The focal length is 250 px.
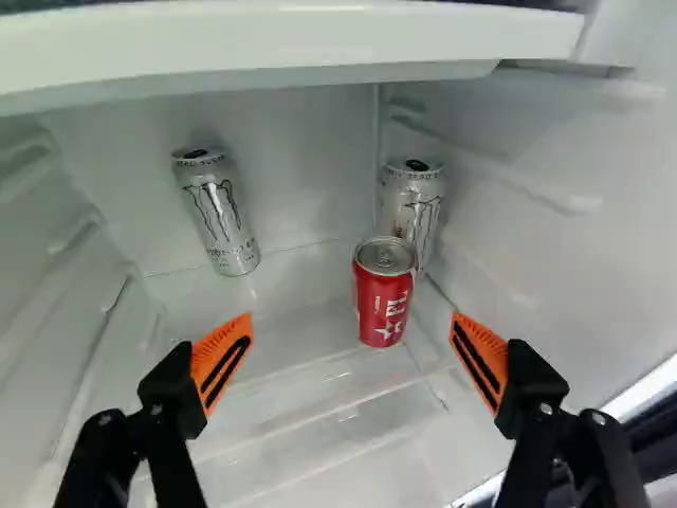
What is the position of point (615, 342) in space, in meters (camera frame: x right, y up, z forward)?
(0.167, -0.049, 0.155)

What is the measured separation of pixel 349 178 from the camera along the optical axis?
1.261ft

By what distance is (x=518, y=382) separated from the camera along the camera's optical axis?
0.366 feet

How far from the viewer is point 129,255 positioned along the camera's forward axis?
13.45 inches

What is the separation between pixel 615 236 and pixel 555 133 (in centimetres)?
7.2

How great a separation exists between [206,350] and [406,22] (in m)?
0.166

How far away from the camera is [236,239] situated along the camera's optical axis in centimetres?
31.0

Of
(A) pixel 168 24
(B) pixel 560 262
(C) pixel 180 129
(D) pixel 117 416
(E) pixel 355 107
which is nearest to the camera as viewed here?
(A) pixel 168 24

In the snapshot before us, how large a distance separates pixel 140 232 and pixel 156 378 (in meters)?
0.306

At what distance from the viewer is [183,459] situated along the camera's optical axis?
0.087 meters

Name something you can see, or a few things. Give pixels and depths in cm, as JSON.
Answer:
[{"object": "short red can", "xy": [383, 294], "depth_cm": 20.6}, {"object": "tall silver can", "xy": [415, 210], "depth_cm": 23.4}]

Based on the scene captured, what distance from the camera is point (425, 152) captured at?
278 mm

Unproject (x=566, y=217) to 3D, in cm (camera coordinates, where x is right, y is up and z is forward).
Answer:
(14.3, 3.1, 16.4)

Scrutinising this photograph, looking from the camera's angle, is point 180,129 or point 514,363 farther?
point 180,129

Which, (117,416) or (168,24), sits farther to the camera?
(117,416)

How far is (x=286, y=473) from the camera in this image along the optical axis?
0.325m

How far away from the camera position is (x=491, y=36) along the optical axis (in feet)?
0.297

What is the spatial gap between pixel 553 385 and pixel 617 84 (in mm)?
154
